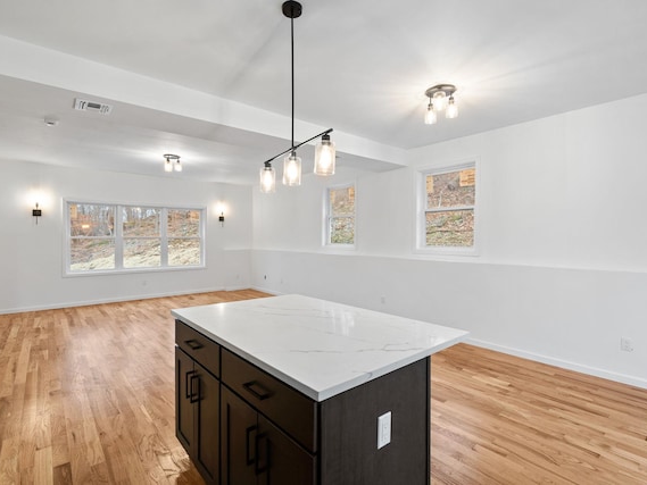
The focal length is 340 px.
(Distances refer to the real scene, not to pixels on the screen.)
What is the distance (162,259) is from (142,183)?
5.30 ft

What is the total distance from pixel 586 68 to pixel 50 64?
377 centimetres

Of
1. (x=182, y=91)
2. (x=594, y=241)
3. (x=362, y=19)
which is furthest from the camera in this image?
(x=594, y=241)

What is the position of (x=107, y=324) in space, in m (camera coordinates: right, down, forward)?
(-3.18, 1.20, 4.94)

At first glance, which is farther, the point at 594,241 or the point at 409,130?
the point at 409,130

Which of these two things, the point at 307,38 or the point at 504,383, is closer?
the point at 307,38

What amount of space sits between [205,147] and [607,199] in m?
4.56

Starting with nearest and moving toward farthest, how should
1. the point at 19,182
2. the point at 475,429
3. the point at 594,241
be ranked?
the point at 475,429
the point at 594,241
the point at 19,182

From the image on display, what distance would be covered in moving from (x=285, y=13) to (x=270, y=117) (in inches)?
59.5

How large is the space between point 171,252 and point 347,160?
480 cm

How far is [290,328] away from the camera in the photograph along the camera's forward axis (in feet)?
5.47

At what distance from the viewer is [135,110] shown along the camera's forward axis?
266 cm

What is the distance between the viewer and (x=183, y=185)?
734 centimetres

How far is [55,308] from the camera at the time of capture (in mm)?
5875

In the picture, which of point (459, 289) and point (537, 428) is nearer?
point (537, 428)

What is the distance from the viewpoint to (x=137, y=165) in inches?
227

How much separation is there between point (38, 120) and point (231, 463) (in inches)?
156

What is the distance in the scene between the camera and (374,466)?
1.23 m

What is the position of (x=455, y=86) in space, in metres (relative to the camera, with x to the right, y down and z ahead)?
(1.07, -1.27, 2.79)

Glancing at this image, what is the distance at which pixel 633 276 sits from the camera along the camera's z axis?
9.90ft

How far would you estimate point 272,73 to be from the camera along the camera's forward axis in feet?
8.32

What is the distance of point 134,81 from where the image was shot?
2.55 meters

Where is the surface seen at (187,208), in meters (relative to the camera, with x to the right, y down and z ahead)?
(-3.02, -0.75, 7.44)
